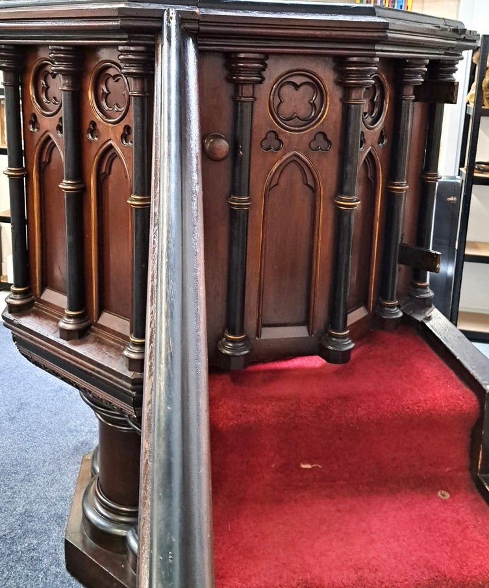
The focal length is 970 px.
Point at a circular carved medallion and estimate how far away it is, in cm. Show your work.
Pixel: (298, 101)
Edges: (284, 128), (312, 73)
Apparent size = sqrt((312 - 284)^2 + (128 - 73)^2) = 62 px
True size ≈ 15.2 cm
Distance from the camera = focal length * true size / apparent size = 970 * 15.2 / 62 = 237.8 cm
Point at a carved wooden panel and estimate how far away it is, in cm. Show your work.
Pixel: (45, 178)
Edges: (37, 48), (50, 305)
Apparent size = sqrt((50 - 37)^2 + (305 - 48)^2) = 257 px
True size ≈ 68.5 cm
Distance from the camera = focal length * true size / apparent size = 970 * 68.5 / 257 = 258.5 cm
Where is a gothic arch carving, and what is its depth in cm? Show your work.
Pixel: (289, 249)
Edges: (284, 326), (295, 151)
Apparent size = sqrt((295 - 284)^2 + (326 - 151)^2) = 175 px
True size ≈ 45.6 cm
Distance from the camera = focal length * true size / apparent size = 970 * 45.6 / 175 = 252.8 cm
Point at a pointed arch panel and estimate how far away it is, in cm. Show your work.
Pixel: (365, 234)
Edges: (359, 307), (372, 147)
Apparent size = sqrt((372 - 359)^2 + (307 - 147)^2) = 161 px
True size ≈ 44.6 cm
Distance from the camera = focal length * true size / apparent size = 970 * 44.6 / 161 = 268.7 cm
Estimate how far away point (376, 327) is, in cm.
284.1
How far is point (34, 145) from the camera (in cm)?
255.0
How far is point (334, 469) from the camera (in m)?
2.51
